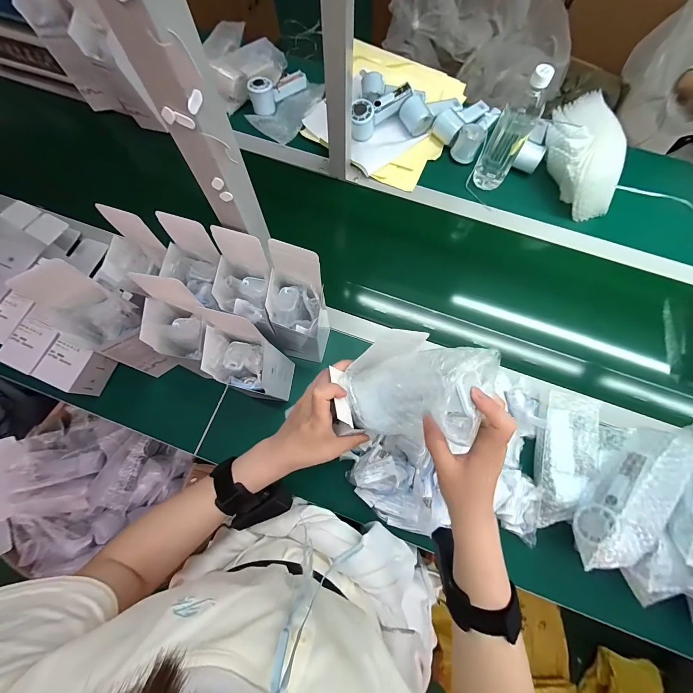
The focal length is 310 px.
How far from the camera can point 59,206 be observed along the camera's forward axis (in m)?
1.075

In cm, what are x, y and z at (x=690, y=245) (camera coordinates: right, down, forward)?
(75.2, -22.0, 68.3)

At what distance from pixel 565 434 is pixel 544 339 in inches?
19.36

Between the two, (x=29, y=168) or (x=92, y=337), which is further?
(x=29, y=168)

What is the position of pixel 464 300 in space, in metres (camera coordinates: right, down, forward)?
(0.387, -0.152, 1.024)

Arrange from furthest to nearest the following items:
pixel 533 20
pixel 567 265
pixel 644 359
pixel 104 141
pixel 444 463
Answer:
pixel 533 20, pixel 104 141, pixel 567 265, pixel 644 359, pixel 444 463

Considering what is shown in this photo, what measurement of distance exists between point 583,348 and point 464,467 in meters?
0.762

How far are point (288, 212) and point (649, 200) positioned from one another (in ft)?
2.789

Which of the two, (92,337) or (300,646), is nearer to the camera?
(300,646)

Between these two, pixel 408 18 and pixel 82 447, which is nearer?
pixel 82 447

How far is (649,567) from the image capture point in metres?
0.406

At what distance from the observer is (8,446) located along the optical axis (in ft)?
2.711

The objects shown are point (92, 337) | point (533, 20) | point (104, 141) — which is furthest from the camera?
point (533, 20)

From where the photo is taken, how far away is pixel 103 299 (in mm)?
428

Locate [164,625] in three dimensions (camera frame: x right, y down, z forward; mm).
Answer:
(-116, 178, 199)

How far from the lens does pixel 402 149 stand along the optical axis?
28.53 inches

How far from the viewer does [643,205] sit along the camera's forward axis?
2.469ft

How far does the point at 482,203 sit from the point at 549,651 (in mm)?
1277

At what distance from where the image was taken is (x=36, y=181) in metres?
1.048

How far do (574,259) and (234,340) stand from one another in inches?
33.66

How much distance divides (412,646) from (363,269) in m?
0.897

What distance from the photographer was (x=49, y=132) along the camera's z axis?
0.934 metres

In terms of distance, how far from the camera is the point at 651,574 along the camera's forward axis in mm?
399
